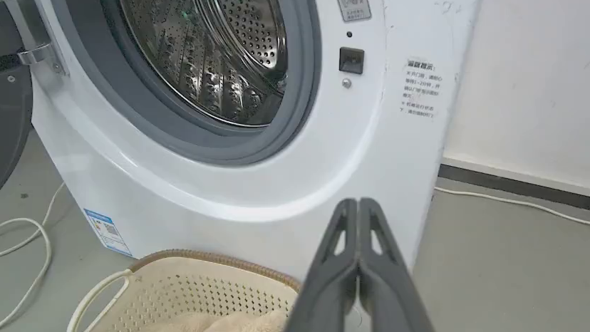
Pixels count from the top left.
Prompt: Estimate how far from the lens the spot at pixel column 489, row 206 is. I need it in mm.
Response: It's about 810 millimeters away.

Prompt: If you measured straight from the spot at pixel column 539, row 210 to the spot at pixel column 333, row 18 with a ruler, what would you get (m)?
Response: That's roughly 0.777 meters.

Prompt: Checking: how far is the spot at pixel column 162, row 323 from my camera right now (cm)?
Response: 58.3 centimeters from the camera.

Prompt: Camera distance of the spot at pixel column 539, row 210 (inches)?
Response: Around 30.7 inches.

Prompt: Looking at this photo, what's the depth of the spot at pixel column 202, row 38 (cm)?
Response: Around 49.4 centimeters.

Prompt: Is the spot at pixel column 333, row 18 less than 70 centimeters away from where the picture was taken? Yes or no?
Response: yes

